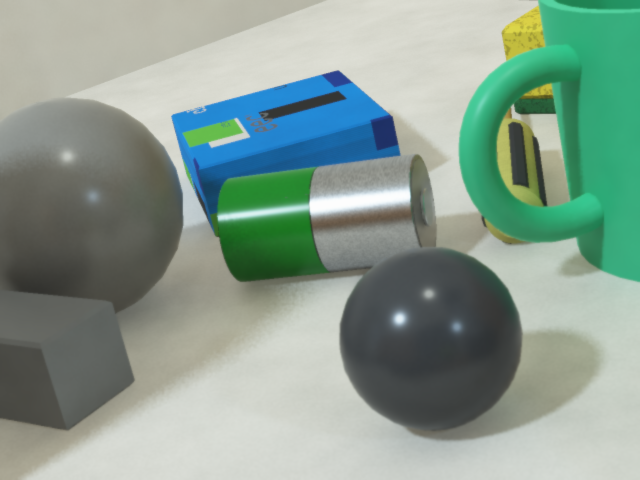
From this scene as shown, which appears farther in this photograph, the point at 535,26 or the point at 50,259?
the point at 535,26

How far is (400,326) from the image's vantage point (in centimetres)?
30.8

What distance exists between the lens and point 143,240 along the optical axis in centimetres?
41.4

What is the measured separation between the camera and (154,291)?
45.4 cm

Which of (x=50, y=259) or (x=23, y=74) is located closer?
(x=50, y=259)

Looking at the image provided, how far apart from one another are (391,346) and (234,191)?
133 millimetres

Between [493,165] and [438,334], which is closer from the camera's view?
[438,334]

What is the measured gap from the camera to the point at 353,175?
418 mm

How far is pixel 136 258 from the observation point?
1.358 feet

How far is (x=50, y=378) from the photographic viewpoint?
36.6cm

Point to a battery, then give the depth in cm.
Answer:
(325, 217), 41.6 cm

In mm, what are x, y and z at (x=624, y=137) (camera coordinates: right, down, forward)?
(79, -27, 366)

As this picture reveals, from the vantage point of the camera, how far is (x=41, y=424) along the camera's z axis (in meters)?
0.377

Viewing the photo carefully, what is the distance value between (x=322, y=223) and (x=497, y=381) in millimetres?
115

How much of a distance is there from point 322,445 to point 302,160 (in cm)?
16.8

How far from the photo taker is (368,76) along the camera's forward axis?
649 mm

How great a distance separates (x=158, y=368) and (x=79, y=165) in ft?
0.206

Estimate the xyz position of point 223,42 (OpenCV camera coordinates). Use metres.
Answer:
(-0.054, -0.111, 0.787)

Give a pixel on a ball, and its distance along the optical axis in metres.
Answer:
[85, 202], 0.402 metres
